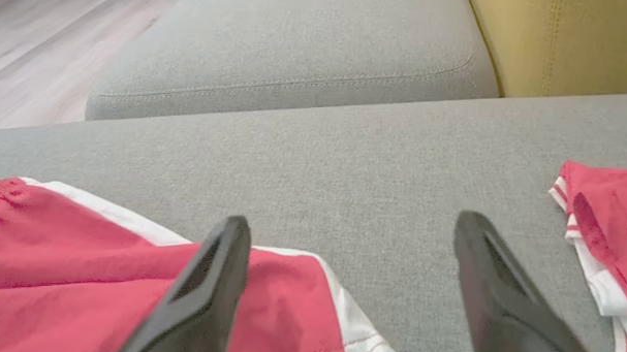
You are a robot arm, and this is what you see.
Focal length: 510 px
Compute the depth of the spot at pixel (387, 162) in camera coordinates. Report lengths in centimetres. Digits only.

36.8

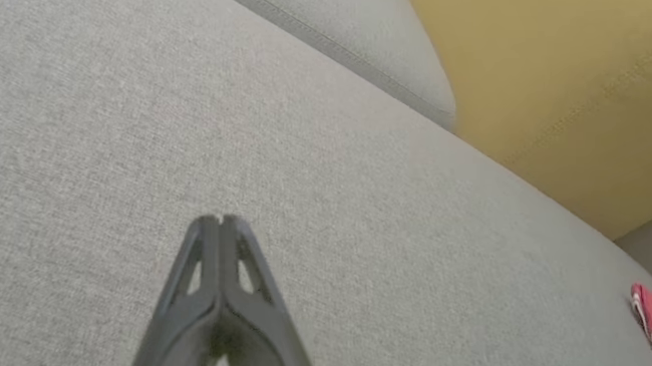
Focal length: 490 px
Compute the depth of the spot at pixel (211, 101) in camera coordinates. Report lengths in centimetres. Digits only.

26.9

